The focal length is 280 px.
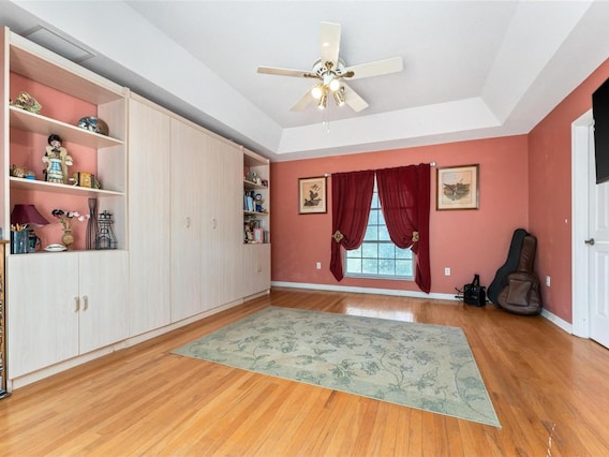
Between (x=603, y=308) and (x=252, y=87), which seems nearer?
(x=603, y=308)

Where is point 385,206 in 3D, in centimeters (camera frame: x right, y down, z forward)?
(135, -36, 463)

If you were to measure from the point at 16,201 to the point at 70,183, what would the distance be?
14.5 inches

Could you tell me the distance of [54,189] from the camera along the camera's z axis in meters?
2.26

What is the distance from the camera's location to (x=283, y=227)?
545 centimetres

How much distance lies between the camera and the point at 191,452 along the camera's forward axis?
133 centimetres

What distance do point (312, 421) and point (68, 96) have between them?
328 cm

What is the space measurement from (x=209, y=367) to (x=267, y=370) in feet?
1.53

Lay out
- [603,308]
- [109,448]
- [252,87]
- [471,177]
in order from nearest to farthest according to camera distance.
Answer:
[109,448] < [603,308] < [252,87] < [471,177]

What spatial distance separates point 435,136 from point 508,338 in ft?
9.18

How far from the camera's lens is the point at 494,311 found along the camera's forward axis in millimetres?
3656

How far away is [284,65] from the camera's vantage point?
2987 mm

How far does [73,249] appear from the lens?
2506mm

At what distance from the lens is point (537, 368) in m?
2.10

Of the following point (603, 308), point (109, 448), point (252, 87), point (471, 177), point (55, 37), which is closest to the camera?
point (109, 448)

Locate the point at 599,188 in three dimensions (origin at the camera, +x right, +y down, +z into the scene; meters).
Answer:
(2.77, -0.38, 2.59)

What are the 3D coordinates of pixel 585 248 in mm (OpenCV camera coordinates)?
(2767, 196, 2719)

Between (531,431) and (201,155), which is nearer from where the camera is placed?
(531,431)

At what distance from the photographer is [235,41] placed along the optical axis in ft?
8.58

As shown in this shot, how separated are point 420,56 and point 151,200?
311cm

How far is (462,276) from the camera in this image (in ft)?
14.0

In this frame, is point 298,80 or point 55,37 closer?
point 55,37

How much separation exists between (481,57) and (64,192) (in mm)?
4173
